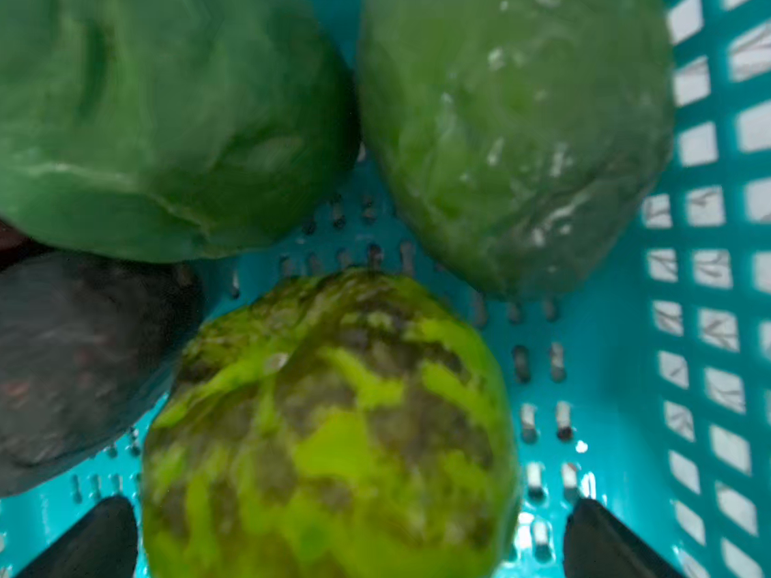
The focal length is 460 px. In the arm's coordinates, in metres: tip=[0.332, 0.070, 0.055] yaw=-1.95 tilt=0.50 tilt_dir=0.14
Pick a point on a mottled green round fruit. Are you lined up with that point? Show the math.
Mottled green round fruit: pixel (324, 476)
Spot straight below the gripper: (353, 531)
Error right in the image ≈ 0.002 m
Error up in the image ≈ 0.022 m
Image right, in the arm's axes = (cos(yaw), sin(yaw)) = (cos(-1.95), sin(-1.95)) = (-0.370, -0.929)
Image up, in the arm's axes = (-sin(yaw), cos(yaw)) = (0.929, -0.370)
Move = error right · image right + error up · image up = 0.002 · (-0.370, -0.929) + 0.022 · (0.929, -0.370) = (0.020, -0.010) m
Target = tip + move = (0.332, 0.070) + (0.020, -0.010) = (0.352, 0.060) m
Length of the move = √(0.020² + (-0.010)²) = 0.022 m
Lined up (within 0.02 m)? 0.022 ≥ 0.02, so no
